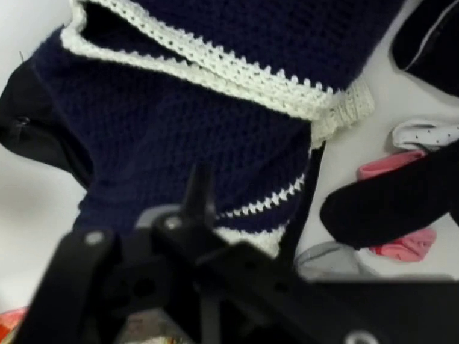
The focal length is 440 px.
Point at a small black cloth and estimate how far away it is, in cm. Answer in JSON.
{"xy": [382, 207], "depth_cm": 44.8}
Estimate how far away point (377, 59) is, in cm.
40.4
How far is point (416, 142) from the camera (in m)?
0.428
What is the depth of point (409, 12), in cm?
38.4
